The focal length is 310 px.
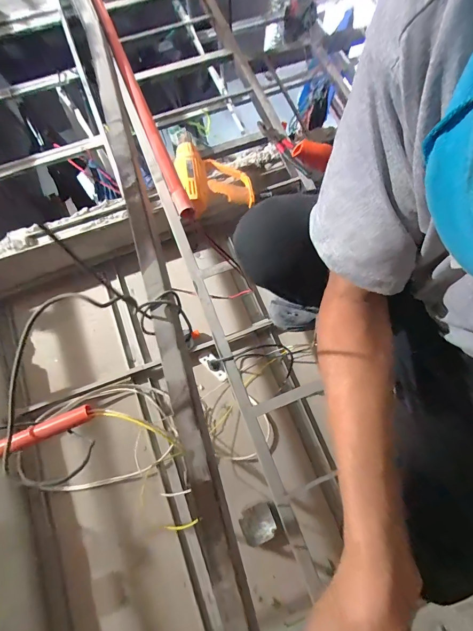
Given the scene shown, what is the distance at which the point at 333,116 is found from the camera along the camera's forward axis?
242.6 centimetres

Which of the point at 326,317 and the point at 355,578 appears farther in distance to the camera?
the point at 326,317

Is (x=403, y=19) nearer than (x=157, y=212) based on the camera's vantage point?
Yes

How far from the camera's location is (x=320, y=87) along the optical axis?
1680mm

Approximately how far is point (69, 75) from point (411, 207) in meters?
1.802

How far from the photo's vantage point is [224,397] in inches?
38.48

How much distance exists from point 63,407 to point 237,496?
569 millimetres

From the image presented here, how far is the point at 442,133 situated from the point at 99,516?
1087mm

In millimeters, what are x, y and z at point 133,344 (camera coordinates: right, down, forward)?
(-338, 96, 1024)

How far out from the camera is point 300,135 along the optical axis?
1691 millimetres

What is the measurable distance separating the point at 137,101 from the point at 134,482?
3.201 feet

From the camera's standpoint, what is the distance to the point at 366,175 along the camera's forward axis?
0.241 m

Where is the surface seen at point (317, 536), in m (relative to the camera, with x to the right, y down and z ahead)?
(0.219, 0.600, 0.846)

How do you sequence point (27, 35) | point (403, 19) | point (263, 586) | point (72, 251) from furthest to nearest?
point (27, 35) → point (72, 251) → point (263, 586) → point (403, 19)

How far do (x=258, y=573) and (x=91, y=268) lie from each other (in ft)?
3.438

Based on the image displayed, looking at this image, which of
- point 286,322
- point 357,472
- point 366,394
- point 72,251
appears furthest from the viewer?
point 72,251

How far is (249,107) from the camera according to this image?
1.379m

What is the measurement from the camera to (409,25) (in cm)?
16.3

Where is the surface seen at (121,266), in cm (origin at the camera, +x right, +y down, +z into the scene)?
(-41.6, -17.9, 113.2)

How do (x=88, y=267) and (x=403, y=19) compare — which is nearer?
(x=403, y=19)

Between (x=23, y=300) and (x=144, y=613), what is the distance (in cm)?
99.1

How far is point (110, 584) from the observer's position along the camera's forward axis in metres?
0.824

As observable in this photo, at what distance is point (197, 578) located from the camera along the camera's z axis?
0.821 meters
